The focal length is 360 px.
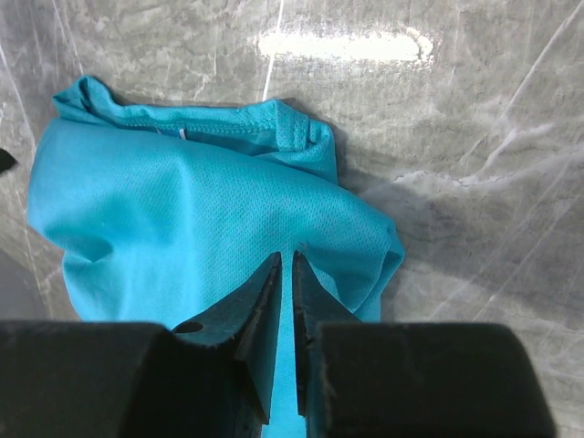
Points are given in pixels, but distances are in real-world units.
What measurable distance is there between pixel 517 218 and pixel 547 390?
0.361ft

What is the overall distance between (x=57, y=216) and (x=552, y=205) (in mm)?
250

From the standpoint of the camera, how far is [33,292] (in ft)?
1.523

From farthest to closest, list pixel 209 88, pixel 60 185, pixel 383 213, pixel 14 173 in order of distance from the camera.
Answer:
pixel 14 173
pixel 60 185
pixel 209 88
pixel 383 213

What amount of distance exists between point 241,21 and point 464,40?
0.092m

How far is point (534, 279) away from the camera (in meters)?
0.129

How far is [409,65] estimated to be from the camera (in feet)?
0.410

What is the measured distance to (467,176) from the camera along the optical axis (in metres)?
0.128

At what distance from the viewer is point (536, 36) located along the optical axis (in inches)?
4.08

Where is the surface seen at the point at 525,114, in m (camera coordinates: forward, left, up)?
(0.112, -0.071, 0.032)

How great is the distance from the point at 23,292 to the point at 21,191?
0.662ft

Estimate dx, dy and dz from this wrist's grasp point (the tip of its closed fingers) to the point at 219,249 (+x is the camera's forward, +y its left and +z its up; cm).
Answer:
(1.7, 3.1, 0.3)

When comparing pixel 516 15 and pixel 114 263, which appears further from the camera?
pixel 114 263

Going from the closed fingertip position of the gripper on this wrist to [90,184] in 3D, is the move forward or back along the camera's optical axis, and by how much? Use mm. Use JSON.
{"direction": "forward", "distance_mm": 46}

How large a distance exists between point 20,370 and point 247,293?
0.074m

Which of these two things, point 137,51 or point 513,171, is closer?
point 513,171

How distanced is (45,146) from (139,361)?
24.1cm

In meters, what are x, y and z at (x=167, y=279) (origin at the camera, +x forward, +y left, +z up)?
(0.206, 0.076, -0.036)

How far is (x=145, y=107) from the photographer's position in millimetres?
197

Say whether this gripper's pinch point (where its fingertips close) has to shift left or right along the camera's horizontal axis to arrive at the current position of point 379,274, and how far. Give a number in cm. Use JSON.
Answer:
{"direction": "right", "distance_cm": 3.6}

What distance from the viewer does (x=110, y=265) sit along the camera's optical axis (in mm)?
239

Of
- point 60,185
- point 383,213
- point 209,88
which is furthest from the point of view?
point 60,185

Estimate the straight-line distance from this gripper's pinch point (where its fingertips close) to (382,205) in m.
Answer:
0.047

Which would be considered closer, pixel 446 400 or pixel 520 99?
pixel 446 400

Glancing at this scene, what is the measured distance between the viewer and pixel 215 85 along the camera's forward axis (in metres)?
0.175

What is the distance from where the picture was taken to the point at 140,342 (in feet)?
0.129

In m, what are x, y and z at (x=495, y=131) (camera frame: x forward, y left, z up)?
(0.118, -0.065, 0.028)
